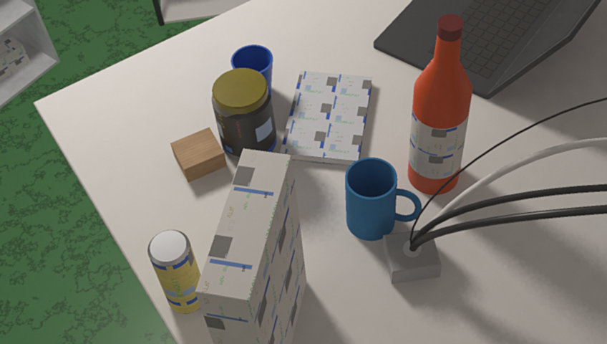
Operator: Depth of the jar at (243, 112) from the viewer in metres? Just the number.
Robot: 1.12
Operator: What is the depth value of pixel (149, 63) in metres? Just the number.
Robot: 1.36
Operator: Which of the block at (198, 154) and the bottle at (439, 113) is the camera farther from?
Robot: block
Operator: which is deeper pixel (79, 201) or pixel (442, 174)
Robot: pixel (79, 201)
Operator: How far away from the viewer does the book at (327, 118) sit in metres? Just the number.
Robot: 1.23
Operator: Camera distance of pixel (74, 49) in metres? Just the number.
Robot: 2.71
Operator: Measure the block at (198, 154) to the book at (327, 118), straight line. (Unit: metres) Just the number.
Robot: 0.21
